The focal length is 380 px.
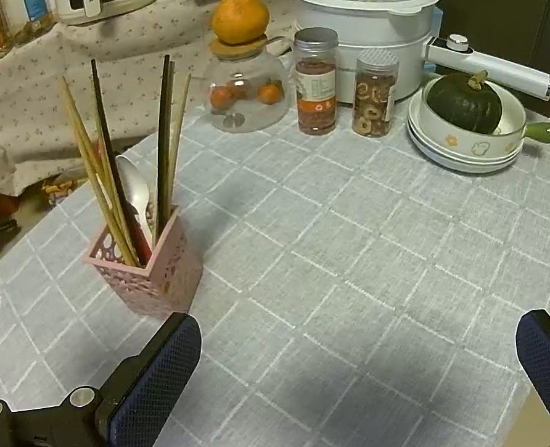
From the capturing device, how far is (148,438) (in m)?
0.080

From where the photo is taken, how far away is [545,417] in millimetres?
443

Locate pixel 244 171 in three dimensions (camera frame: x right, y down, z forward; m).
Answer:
(-0.042, -0.069, 0.505)

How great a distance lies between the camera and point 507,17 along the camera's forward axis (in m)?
0.596

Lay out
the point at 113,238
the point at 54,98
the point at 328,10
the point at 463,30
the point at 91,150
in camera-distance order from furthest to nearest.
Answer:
the point at 463,30
the point at 54,98
the point at 328,10
the point at 113,238
the point at 91,150

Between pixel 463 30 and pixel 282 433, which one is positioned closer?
pixel 282 433

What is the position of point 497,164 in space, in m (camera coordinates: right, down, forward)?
(0.281, -0.075, 0.421)

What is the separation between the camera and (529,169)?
0.448 meters

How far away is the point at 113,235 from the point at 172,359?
10.89 inches

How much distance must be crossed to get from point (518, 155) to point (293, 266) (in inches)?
14.54

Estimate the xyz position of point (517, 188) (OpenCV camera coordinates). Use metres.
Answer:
(0.319, -0.045, 0.429)

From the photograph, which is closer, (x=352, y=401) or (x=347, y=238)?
(x=352, y=401)

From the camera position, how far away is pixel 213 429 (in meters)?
0.304

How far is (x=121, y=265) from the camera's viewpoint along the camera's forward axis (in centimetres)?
30.6

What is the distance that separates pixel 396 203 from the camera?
1.445 ft

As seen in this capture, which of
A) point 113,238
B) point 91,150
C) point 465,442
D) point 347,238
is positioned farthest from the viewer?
point 347,238

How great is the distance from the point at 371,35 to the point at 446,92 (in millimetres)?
133

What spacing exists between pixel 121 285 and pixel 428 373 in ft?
0.969

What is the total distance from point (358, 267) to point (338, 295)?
0.040m

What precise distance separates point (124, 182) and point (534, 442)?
0.664 meters

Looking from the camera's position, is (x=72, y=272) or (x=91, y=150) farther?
(x=72, y=272)

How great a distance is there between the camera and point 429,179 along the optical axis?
18.07 inches

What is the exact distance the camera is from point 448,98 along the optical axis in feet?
1.361
